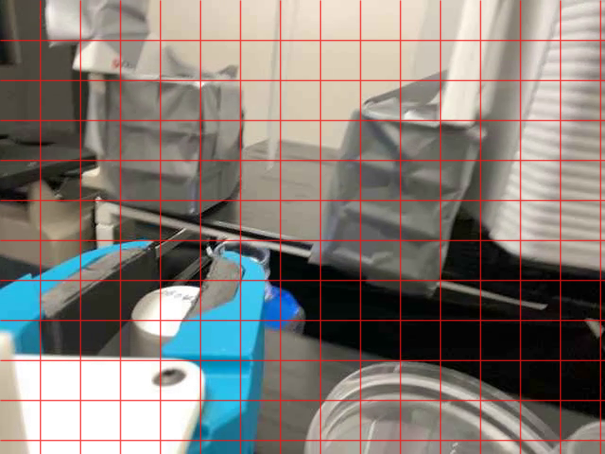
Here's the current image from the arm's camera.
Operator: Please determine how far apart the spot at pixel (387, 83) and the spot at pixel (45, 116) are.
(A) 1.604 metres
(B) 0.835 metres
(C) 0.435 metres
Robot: B
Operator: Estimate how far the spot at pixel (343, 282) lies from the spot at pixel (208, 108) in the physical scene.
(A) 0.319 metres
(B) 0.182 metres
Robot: A
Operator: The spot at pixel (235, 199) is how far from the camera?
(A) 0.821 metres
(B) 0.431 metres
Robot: B
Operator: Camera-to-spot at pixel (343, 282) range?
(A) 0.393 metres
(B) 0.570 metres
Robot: B
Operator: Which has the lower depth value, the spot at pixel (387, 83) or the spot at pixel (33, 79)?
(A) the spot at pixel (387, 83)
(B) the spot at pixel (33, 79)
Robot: A
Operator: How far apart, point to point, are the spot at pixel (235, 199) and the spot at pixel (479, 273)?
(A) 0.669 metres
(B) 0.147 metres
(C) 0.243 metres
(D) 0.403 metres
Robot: C
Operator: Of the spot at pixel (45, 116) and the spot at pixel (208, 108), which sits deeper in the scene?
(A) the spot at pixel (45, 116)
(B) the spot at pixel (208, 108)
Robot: A
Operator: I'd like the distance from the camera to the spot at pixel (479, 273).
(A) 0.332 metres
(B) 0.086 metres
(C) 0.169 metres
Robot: A
